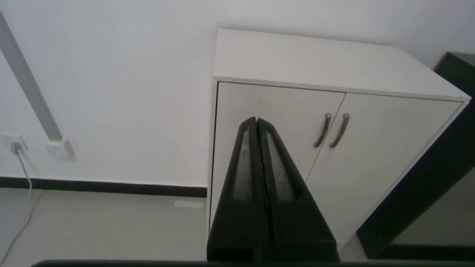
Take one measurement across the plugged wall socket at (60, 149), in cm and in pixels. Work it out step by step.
Real size: about 7.2 cm
Edges: (48, 152), (71, 147)
Apparent size = sqrt((71 - 48)^2 + (152 - 147)^2) = 24 px
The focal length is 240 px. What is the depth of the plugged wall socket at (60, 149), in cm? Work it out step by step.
Distance = focal length * real size / apparent size = 240 * 7.2 / 24 = 72.0 cm
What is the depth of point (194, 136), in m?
0.770
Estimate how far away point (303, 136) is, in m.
0.461
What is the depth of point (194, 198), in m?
0.957
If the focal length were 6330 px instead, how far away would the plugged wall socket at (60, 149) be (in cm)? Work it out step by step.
Distance = focal length * real size / apparent size = 6330 * 7.2 / 24 = 1899.0 cm
